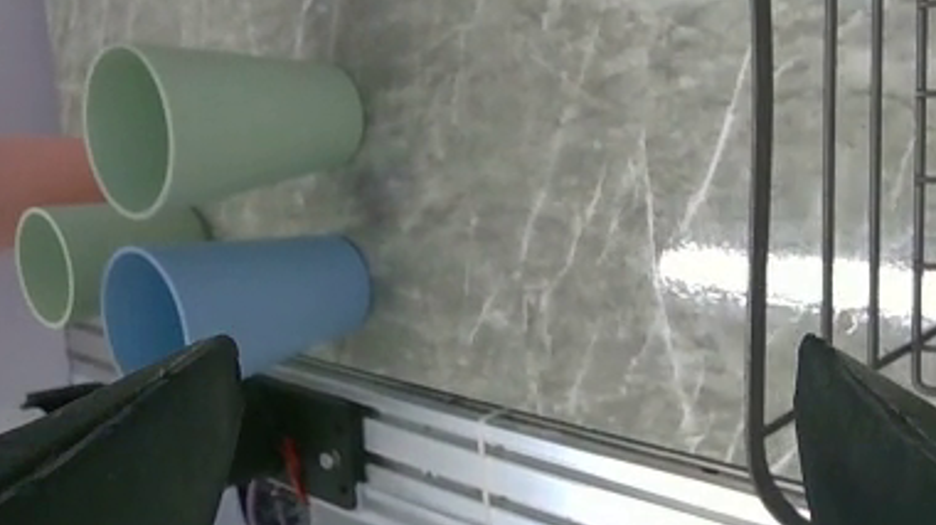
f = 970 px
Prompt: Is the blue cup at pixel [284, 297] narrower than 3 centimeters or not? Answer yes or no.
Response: no

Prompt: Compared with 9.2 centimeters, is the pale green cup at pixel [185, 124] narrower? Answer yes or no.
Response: yes

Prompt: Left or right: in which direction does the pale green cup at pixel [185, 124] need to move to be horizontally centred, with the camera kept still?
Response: right

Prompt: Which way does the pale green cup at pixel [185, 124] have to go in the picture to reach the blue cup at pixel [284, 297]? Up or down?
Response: down

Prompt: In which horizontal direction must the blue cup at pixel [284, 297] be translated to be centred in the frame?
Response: right

